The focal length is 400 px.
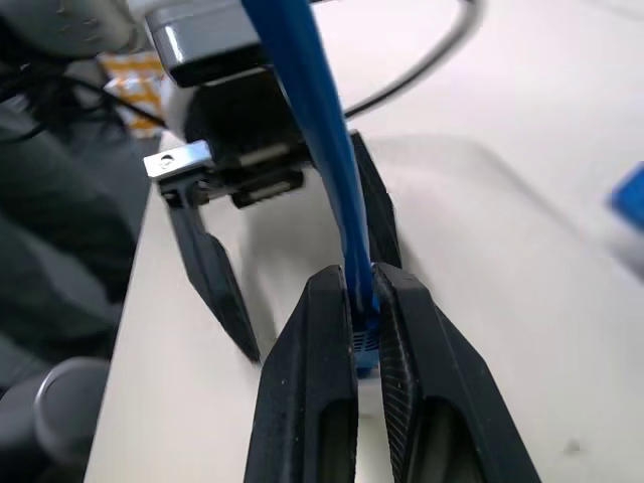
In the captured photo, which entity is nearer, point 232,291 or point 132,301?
point 232,291

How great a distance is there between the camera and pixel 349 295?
0.275 ft

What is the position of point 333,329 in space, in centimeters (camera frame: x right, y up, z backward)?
(0.3, -1.5, -6.9)

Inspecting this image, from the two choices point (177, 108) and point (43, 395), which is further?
point (43, 395)

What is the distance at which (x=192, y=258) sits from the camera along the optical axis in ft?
0.464

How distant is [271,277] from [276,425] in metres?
0.142

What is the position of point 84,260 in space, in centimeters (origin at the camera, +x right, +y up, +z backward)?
(-49.2, -3.7, -82.9)

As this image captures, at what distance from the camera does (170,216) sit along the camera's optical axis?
0.148 m

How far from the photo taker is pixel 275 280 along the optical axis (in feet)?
0.639

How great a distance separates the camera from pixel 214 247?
0.142 m

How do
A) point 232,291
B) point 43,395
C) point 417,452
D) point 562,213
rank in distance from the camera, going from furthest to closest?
point 43,395
point 562,213
point 232,291
point 417,452

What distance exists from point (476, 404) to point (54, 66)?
254 mm

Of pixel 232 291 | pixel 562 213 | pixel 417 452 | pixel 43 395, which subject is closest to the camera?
pixel 417 452

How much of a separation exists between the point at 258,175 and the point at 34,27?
13.3cm

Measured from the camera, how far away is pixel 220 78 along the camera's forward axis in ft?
0.436

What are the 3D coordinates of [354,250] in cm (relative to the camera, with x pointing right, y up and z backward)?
(0.7, -0.1, -7.6)

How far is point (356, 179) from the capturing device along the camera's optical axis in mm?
65

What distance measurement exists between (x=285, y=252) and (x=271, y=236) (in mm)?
14

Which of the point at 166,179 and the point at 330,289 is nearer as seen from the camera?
the point at 330,289

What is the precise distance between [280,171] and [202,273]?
0.167 feet

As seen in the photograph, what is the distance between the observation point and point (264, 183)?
0.535ft

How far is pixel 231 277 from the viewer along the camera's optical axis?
0.467 feet

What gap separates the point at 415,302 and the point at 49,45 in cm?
21.6
